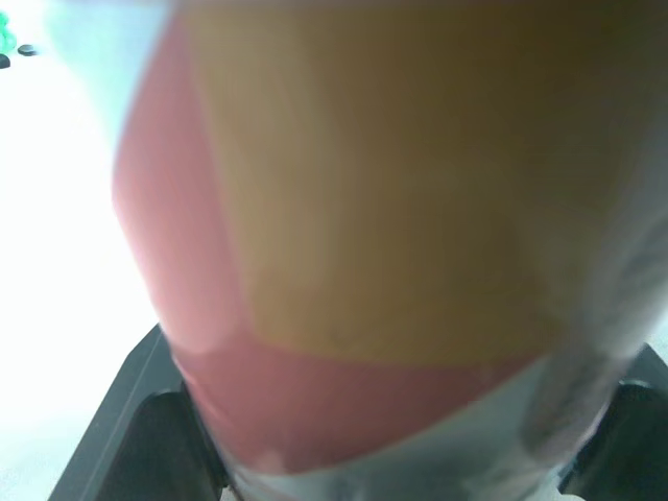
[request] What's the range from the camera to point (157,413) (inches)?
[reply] 2.4 in
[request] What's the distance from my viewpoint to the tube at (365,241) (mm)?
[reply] 42 mm
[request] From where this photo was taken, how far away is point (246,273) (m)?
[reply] 0.049 m
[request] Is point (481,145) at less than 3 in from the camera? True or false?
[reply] true
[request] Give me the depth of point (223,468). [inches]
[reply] 2.8 in
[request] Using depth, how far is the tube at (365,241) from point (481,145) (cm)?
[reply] 1.4 cm
